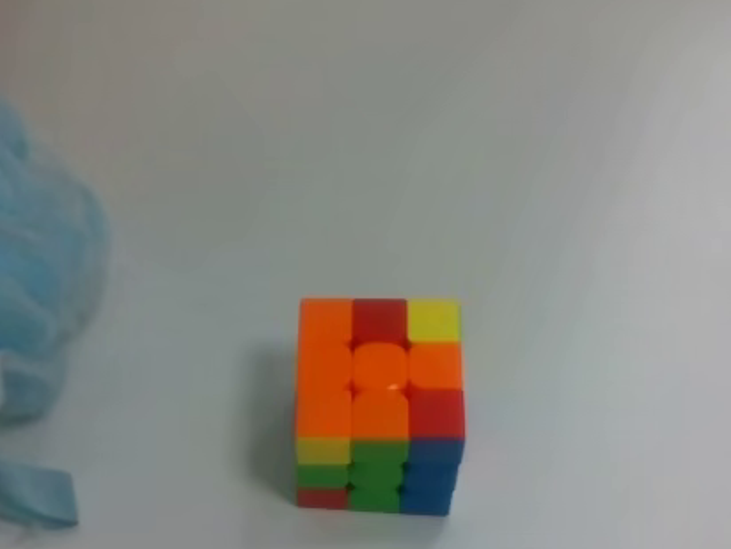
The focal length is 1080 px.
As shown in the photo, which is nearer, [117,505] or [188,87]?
[117,505]

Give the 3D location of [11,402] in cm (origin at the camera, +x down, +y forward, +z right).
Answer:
(4.2, 35.3, -11.5)

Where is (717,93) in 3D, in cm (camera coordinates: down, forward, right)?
(-8.1, 49.3, 15.9)

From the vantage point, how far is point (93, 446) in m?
0.360

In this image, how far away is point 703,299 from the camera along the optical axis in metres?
0.421

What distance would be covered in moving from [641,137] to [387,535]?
223 millimetres

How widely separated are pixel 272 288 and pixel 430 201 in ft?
0.258

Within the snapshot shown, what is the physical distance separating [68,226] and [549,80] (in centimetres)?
22.3

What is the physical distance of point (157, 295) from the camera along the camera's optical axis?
1.315 ft

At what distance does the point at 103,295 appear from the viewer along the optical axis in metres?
0.398

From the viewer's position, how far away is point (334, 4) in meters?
0.510

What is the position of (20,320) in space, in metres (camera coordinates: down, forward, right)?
(0.015, 0.355, -0.112)

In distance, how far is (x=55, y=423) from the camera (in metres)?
0.366

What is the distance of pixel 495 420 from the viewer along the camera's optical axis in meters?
0.381

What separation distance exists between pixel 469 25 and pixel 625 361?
0.188 meters

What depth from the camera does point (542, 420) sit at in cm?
38.2

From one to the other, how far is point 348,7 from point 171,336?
198 mm

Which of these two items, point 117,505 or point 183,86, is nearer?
point 117,505

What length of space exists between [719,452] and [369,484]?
0.131 metres

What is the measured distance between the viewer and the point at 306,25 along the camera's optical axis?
0.500 metres
